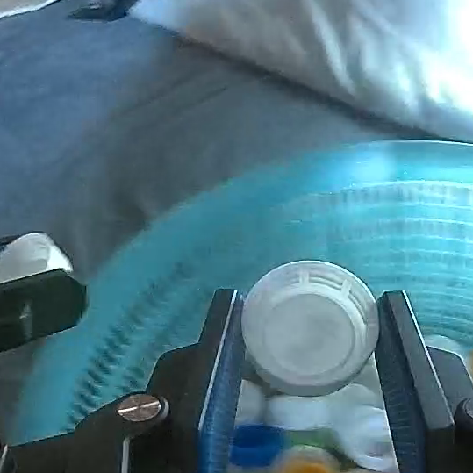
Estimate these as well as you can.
If a pan meant to centre the white lid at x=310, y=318 went the right way but far too far, which edge of the view would the white lid drift toward, right or left?
=> Left.
If x were measured rightward from the left edge, which of the white lid and the image centre would have the higher x, the object or the centre?
=> The object.
